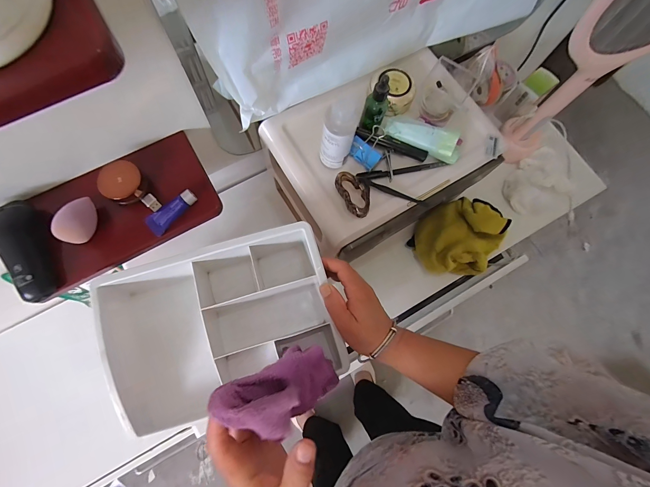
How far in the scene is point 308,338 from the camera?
421 mm

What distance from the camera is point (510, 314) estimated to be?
4.424 ft

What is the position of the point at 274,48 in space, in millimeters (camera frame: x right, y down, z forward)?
(-58, -221, 348)

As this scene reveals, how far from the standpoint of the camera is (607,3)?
39.8cm

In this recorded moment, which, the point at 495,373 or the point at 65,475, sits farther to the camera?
the point at 65,475

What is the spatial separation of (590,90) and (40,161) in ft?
7.41

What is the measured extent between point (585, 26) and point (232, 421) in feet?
2.12

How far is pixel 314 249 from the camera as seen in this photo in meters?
0.38

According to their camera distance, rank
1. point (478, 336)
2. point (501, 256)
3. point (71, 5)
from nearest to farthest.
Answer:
point (71, 5), point (501, 256), point (478, 336)

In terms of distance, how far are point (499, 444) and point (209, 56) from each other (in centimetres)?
48.1

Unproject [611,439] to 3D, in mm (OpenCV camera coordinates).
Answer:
(210, 145, 232)

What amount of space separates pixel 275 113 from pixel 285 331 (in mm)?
314

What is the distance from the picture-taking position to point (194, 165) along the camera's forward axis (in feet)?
1.34

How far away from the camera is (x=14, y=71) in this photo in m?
0.17

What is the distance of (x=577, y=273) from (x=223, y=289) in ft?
4.95

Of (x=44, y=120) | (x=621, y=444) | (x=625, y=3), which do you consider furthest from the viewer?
(x=625, y=3)

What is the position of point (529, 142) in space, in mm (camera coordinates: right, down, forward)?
(438, -218, 680)

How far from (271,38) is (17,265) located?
0.38m

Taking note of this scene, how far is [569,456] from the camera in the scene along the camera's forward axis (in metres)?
0.23

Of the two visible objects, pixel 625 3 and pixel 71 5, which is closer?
pixel 71 5

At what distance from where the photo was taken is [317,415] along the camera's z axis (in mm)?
1181

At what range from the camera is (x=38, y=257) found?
35.1 cm

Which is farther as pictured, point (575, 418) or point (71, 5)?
point (575, 418)
